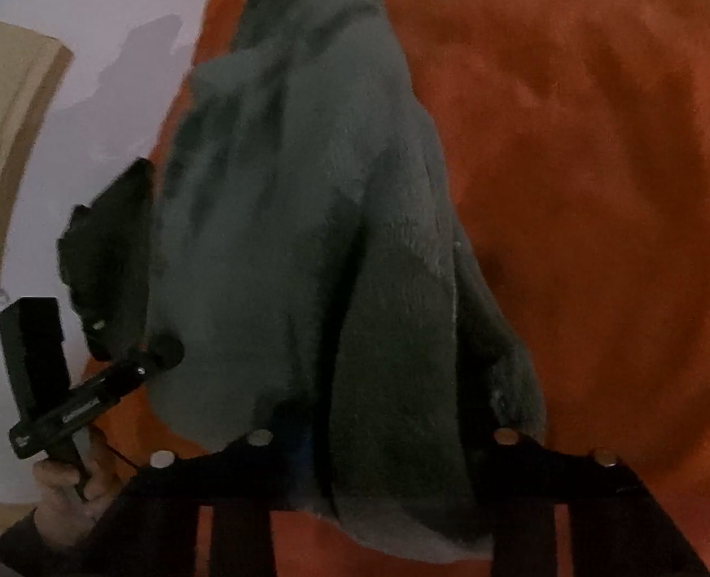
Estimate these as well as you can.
What distance is pixel [117, 128] from the camera at? [inches]
27.0 inches
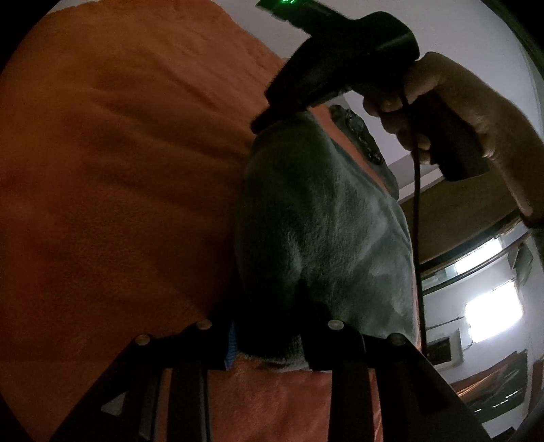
What distance is pixel [355, 108] from the camera at? [inches]
38.9 inches
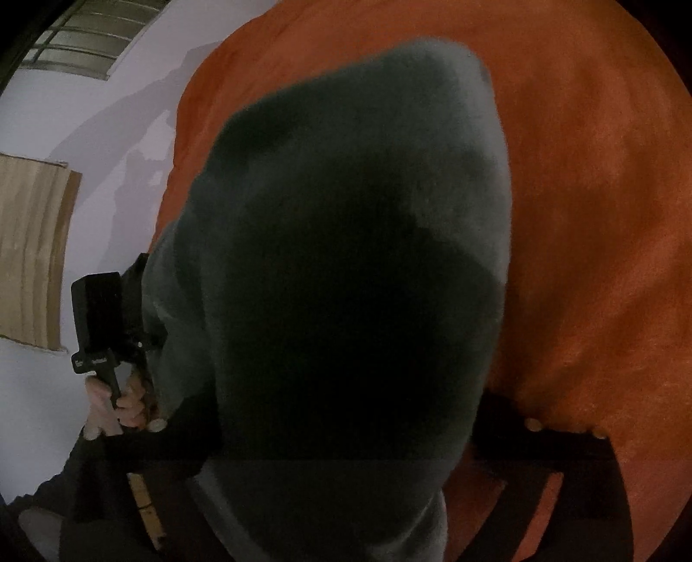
What distance is pixel [190, 462] from the camera at? [inches]
2.3 inches
